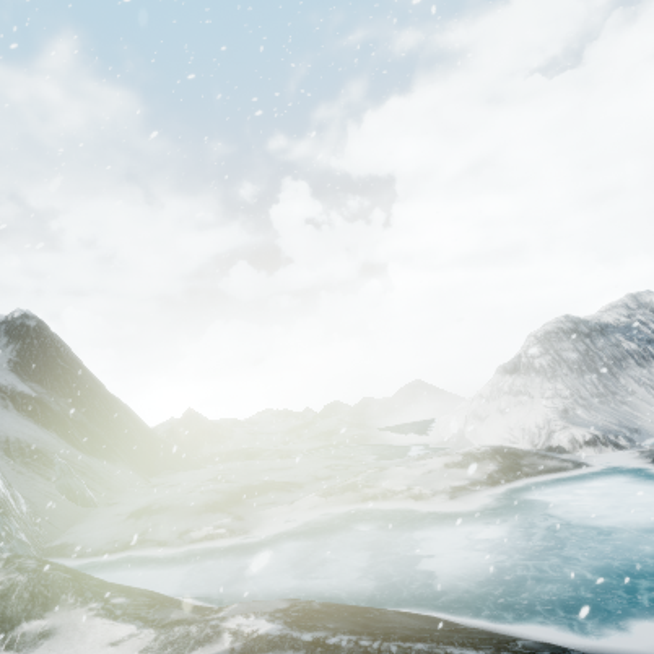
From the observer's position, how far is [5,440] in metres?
18.5

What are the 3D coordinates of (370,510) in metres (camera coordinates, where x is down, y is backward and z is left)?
(5.10, -14.01, -1.11)

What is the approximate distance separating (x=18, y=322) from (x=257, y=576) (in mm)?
23647

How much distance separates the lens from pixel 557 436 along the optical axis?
61.8 ft

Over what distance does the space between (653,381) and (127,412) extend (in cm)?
2536

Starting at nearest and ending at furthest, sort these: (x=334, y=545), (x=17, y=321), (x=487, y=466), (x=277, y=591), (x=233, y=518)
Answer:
(x=277, y=591) → (x=334, y=545) → (x=233, y=518) → (x=487, y=466) → (x=17, y=321)

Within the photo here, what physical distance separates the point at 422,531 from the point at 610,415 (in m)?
12.2

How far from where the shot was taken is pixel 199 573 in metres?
10.6

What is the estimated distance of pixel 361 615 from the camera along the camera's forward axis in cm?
604

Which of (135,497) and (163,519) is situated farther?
(135,497)

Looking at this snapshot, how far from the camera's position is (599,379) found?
895 inches

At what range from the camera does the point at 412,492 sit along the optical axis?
48.3 feet

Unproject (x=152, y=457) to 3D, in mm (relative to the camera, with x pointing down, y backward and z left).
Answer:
(7238, -26620, 9599)

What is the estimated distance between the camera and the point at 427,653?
4215 mm

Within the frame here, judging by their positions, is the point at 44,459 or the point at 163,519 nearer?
the point at 163,519

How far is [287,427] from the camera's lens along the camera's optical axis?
4621 centimetres

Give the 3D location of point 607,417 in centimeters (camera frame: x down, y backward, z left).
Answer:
(358, -2066, -1019)

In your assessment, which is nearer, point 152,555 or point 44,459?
point 152,555

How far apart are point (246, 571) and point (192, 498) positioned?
6.27m

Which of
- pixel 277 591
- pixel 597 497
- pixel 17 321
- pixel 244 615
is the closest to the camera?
pixel 244 615

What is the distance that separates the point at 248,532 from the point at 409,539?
4051mm

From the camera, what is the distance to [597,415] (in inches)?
815

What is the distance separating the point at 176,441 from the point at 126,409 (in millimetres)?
12604
